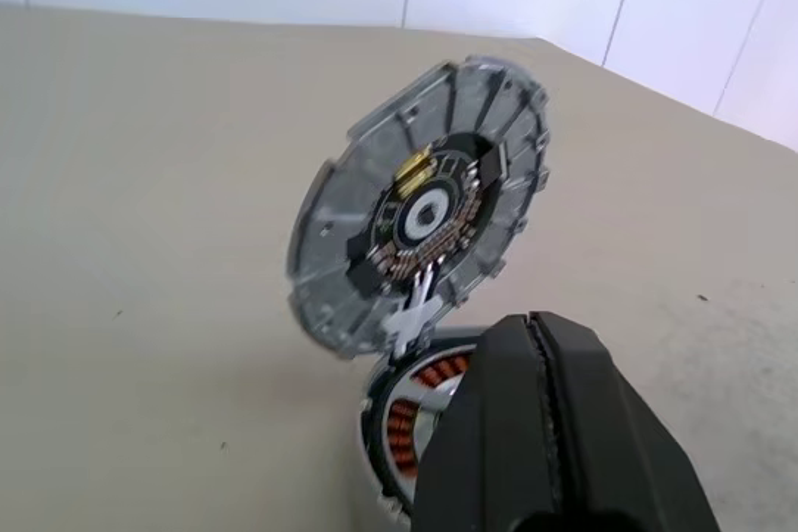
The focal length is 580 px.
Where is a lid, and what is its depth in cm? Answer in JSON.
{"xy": [411, 218], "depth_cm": 16.0}
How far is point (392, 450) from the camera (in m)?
0.161
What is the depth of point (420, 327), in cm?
18.7
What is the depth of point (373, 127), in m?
0.125
